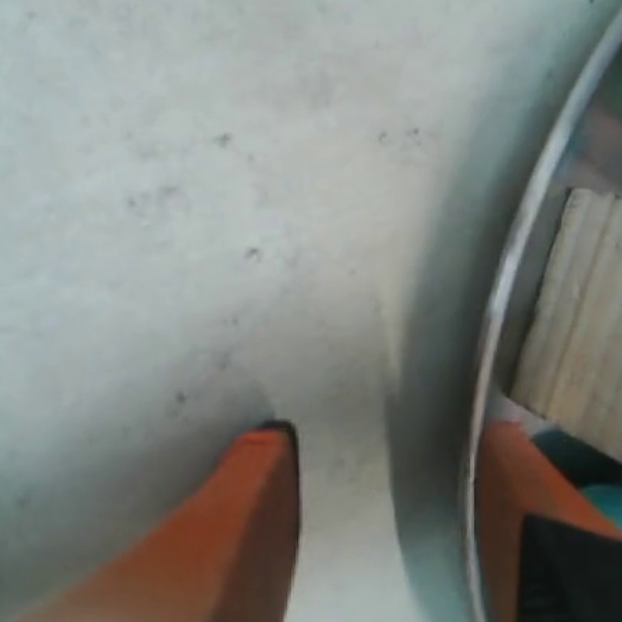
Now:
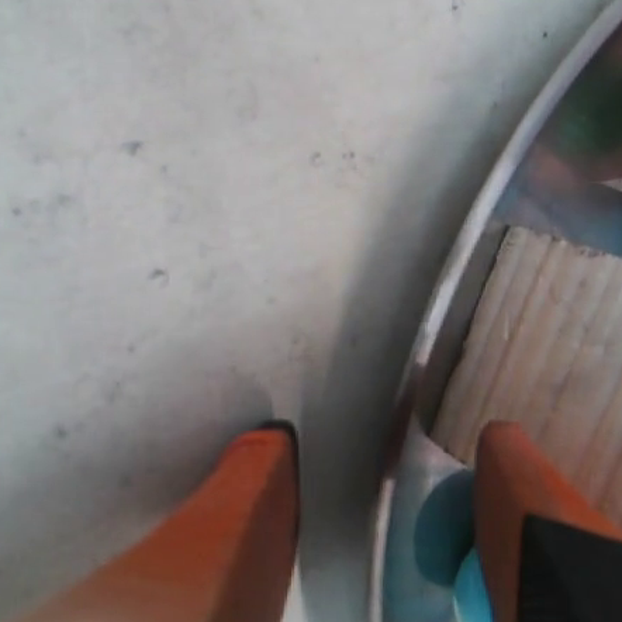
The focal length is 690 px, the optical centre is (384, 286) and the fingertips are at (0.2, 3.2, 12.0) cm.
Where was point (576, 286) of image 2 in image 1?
out of view
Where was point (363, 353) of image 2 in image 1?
[439, 319]
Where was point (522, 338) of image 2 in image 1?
[593, 295]
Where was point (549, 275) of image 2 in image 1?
[615, 231]
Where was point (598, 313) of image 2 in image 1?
out of view
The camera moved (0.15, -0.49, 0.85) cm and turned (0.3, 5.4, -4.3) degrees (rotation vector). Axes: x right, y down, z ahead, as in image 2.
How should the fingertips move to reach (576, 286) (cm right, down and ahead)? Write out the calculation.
In image 1: out of view, so can't triangulate
Estimated depth ≈ 13.2 cm
Right of the camera = (x − centre x) × depth ÷ focal length = (576 − 384) × 13.2 ÷ 690 = 3.7 cm
Down from the camera = (y − centre y) × depth ÷ focal length = (286 − 286) × 13.2 ÷ 690 = 0.0 cm
From the fingertips = (right, down, depth) − fingertips = (3.7, 0.0, 13.2) − (0.2, 3.2, 12.0) = (3.5, -3.2, 1.2) cm
Between the fingers? no
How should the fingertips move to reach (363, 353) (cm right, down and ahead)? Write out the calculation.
In image 1: (439, 319)
Lens distortion: small
With the camera's turn undone = (439, 319) rotated by (-0.3, -5.4, 4.3) degrees = (371, 324)
Parallax in y = 324 − 353 = -29 px
Pixels from centre = 324 − 286 = 38 px
Depth = (focal length × move down − pixels from centre × move ahead) ÷ parallax = (690 × (-0.49) − 38 × 0.85) ÷ (-29) = (-338.1 − 32.3) ÷ (-29) = -370.4 ÷ (-29) = 12.8 cm
Right of the camera = (x − centre x) × depth ÷ focal length = (363 − 384) × 12.8 ÷ 690 = -0.4 cm
Down from the camera = (y − centre y) × depth ÷ focal length = (353 − 286) × 12.8 ÷ 690 = 1.2 cm
From the fingertips = (right, down, depth) − fingertips = (-0.4, 1.2, 12.8) − (0.2, 3.2, 12.0) = (-0.6, -2.0, 0.8) cm
Between the fingers? maybe
